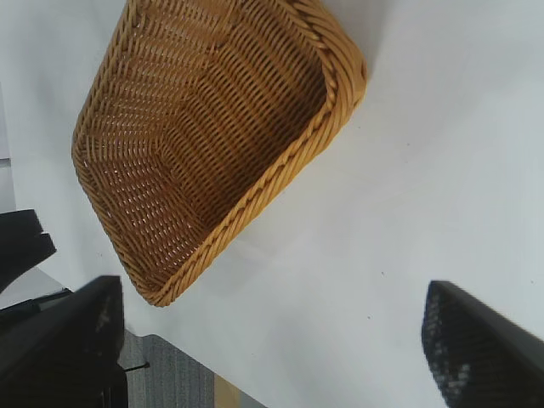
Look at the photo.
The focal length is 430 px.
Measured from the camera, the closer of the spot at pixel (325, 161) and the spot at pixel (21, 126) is the spot at pixel (325, 161).
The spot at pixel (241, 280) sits 41.3 centimeters from the camera.
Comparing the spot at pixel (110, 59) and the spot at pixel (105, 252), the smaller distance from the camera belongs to the spot at pixel (110, 59).
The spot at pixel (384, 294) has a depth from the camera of 31.8 centimeters.
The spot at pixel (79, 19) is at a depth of 50.5 centimeters.
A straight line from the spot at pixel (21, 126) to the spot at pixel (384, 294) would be 60.8 centimeters long.
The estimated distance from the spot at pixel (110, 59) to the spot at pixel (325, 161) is 18.2 centimeters.
